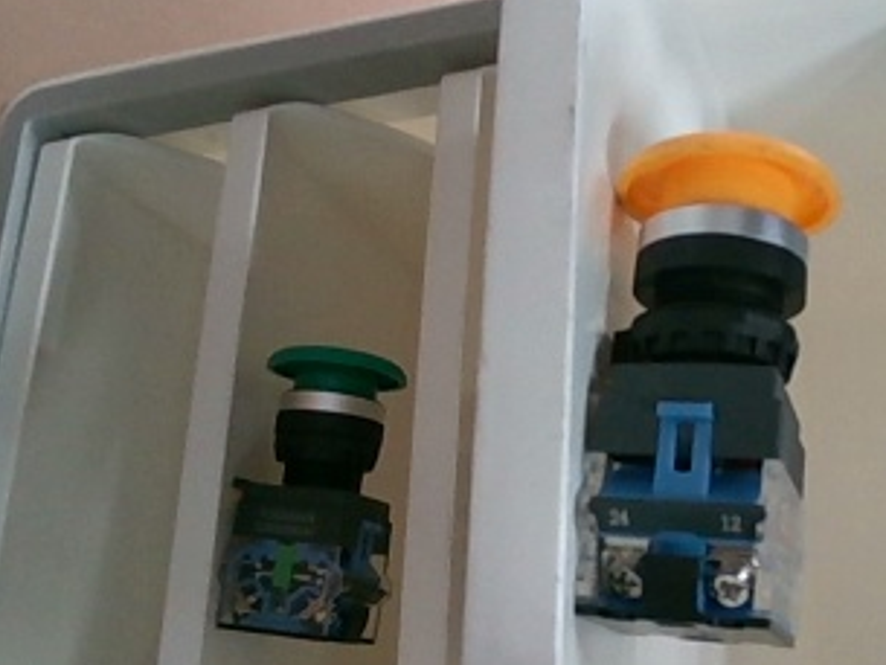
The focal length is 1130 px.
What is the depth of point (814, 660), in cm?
27.1
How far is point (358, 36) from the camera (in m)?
0.315
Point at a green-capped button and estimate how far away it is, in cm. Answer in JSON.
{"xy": [323, 524], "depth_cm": 29.7}
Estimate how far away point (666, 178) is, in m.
0.195
